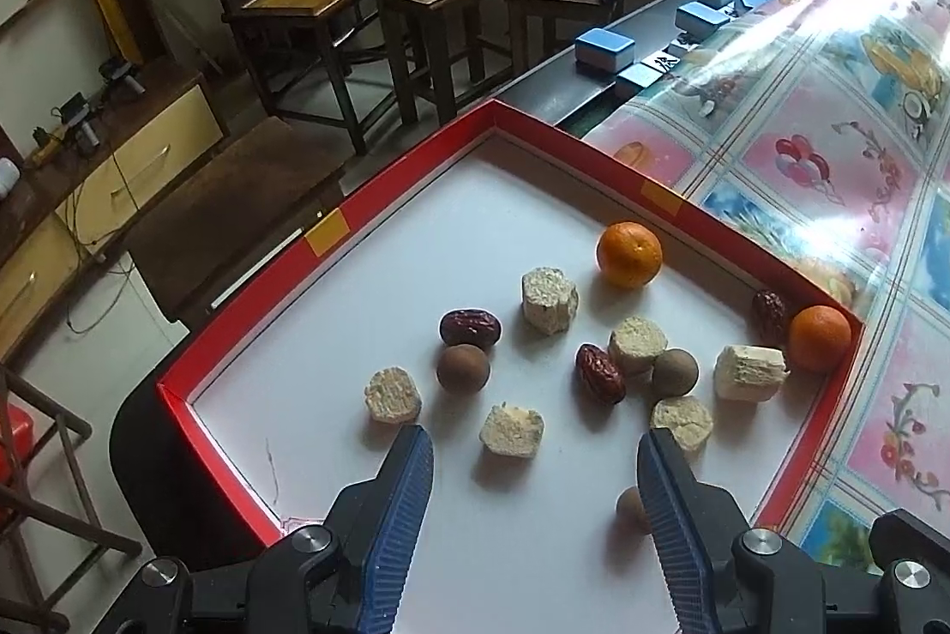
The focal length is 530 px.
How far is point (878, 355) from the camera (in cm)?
26.3
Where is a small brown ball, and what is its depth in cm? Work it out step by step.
Location: (465, 369)
Edges: (436, 369), (490, 369)
Size in the image = 490 - 436 = 54 px
Actual size ≈ 2.4 cm
Distance = focal length * actual size / size in the image = 530 * 2.4 / 54 = 23.6 cm
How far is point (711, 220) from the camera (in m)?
0.272
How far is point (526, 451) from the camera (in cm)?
21.6
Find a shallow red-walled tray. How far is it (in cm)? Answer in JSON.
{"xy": [537, 628], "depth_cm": 19.2}
